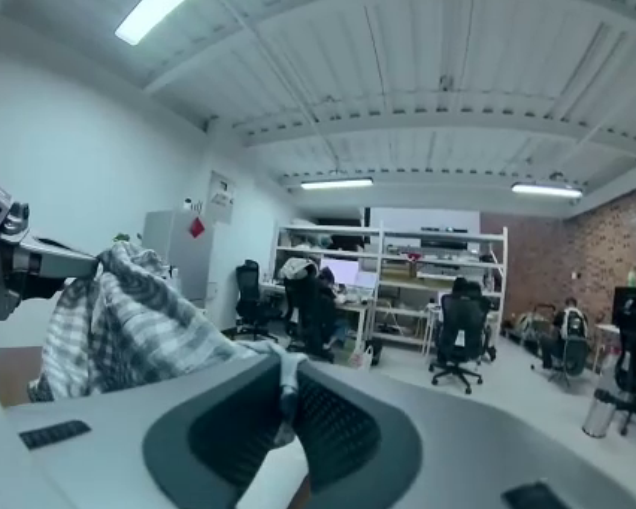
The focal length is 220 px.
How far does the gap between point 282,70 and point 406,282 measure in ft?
10.192

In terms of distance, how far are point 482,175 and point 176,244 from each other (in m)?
4.285

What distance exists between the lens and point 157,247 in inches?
65.82

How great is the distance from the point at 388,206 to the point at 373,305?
1908mm

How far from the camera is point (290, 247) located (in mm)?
4109

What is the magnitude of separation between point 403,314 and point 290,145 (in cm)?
313.9

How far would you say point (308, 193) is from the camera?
179.64 inches

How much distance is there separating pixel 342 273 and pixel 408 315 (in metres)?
1.368

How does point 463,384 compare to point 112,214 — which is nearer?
point 112,214

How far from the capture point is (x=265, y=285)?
137.44 inches

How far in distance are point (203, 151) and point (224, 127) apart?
0.418 meters

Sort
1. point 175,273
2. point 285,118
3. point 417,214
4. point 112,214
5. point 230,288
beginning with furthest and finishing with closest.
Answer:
point 417,214 → point 230,288 → point 285,118 → point 112,214 → point 175,273

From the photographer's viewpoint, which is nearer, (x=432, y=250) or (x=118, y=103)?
(x=118, y=103)

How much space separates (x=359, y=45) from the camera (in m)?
1.379

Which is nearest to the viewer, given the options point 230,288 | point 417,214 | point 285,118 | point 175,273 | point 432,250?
point 175,273

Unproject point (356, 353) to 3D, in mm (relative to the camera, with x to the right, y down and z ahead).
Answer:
(450, 1125, 2459)

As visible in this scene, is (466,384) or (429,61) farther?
(466,384)

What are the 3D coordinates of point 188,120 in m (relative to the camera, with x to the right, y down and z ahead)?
(-1.495, -1.608, 2.138)

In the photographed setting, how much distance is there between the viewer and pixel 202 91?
1909 millimetres

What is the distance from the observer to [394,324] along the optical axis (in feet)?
11.293

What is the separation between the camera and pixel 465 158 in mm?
2833

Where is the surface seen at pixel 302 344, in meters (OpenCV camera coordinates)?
(-0.178, 1.105, 2.648)

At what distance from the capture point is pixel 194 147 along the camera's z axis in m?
2.277
